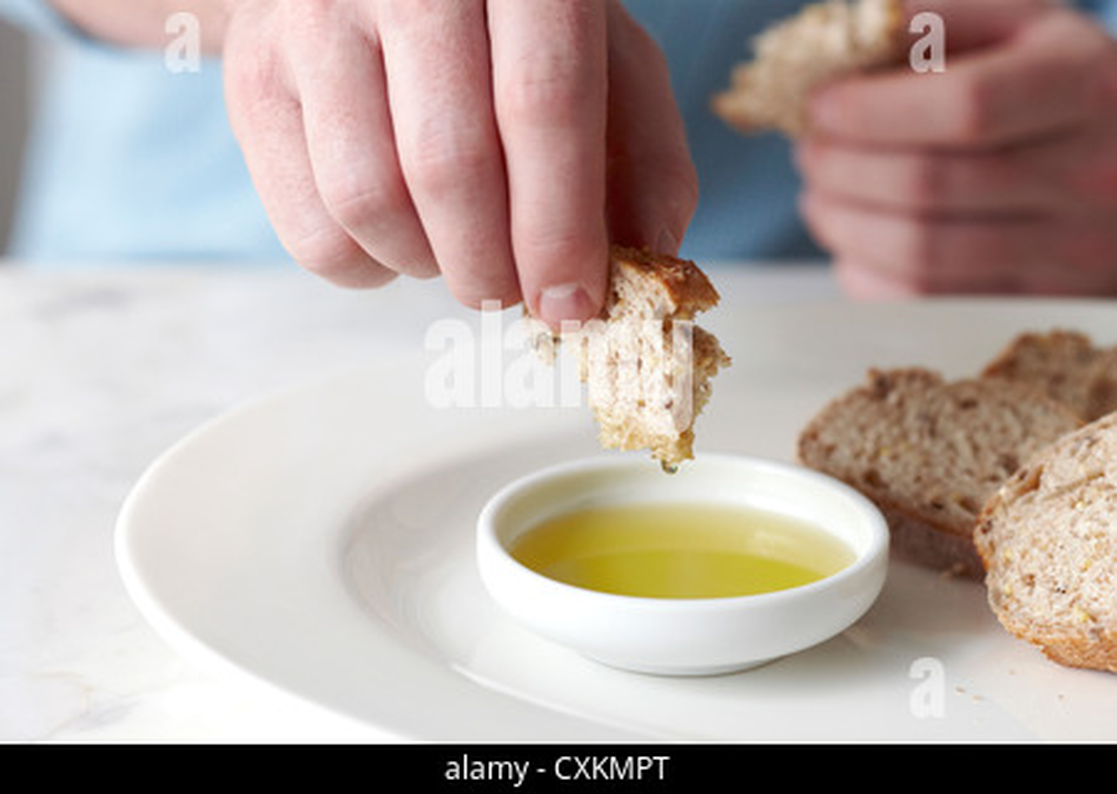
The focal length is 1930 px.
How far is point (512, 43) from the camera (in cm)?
32.8
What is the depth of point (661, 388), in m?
0.350
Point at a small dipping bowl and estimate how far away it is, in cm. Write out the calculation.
Position in the image: (681, 619)
Edges: (477, 559), (884, 569)
Apparent size = sqrt((884 - 477)^2 + (569 - 559)^2) = 407 px
Actual size: about 7.2 cm
Depth = focal length * actual size / apparent size = 1930 * 7.2 / 407 = 34.1 cm
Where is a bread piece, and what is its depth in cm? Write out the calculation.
Position in the image: (932, 452)
Edges: (802, 462), (1081, 423)
Apparent size = sqrt((1081 - 802)^2 + (462 - 423)^2) = 282 px
Actual size: about 6.1 cm
Depth = focal length * actual size / apparent size = 1930 * 6.1 / 282 = 41.7 cm
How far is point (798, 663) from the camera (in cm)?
35.2
